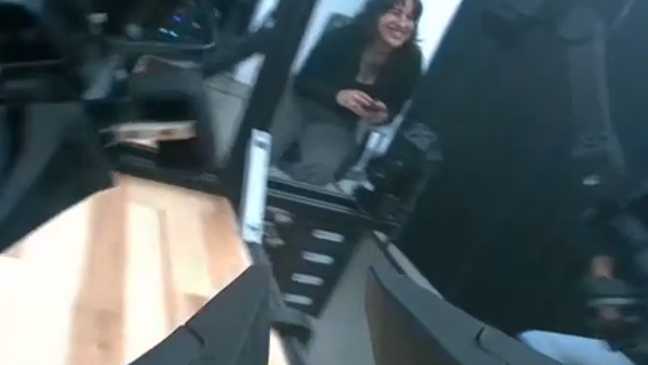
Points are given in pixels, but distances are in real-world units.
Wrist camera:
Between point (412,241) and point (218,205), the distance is 229.2 cm.
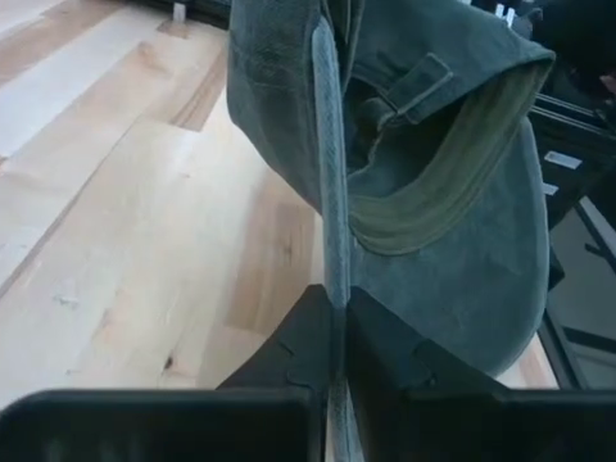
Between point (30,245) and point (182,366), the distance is 9.6 cm.
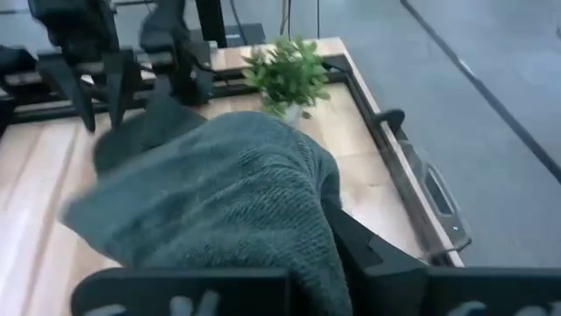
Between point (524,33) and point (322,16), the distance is 168.8 cm.
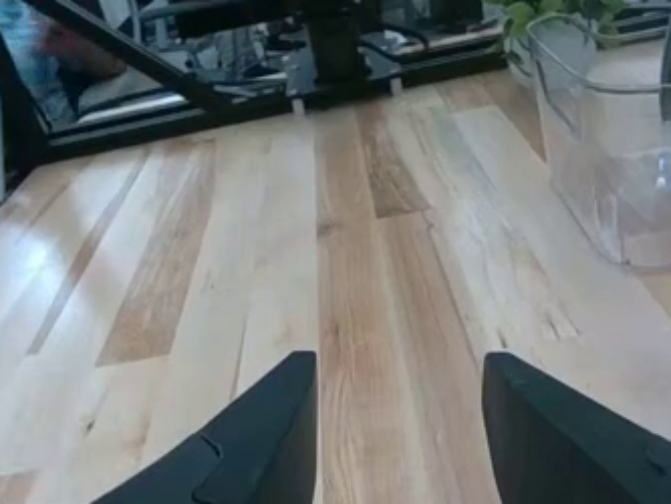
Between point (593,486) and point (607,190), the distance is 32.2 cm.
